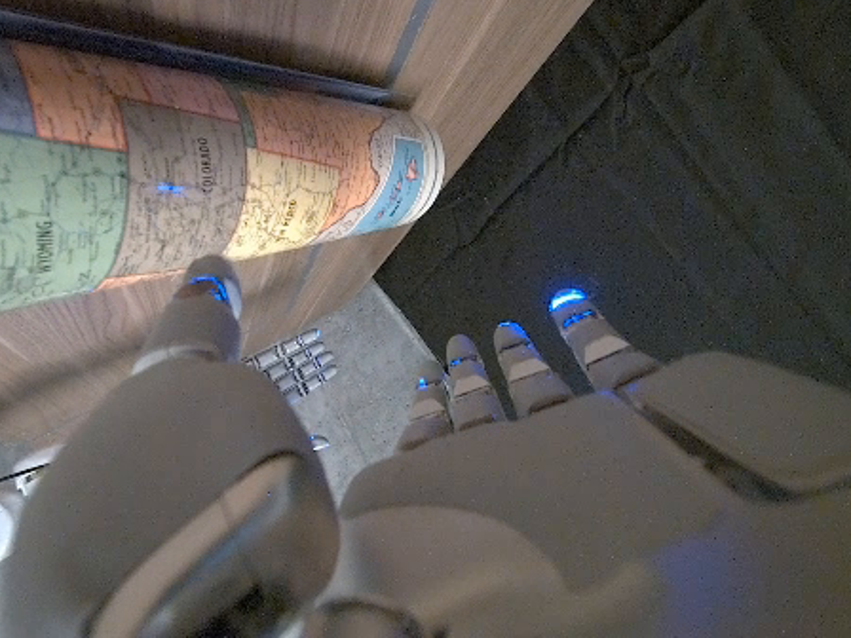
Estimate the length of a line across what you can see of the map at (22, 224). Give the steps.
True span: about 6.1 cm
Edges: (21, 304), (24, 137)
Apparent span = sqrt((24 - 21)^2 + (304 - 137)^2) = 167 px
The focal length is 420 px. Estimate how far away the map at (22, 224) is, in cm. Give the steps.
Depth = focal length * true span / apparent span = 420 * 6.1 / 167 = 15.3 cm
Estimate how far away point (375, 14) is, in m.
0.29
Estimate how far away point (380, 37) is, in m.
0.31
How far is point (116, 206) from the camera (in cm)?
17.4
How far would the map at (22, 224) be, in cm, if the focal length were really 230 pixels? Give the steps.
Depth = focal length * true span / apparent span = 230 * 6.1 / 167 = 8.4 cm
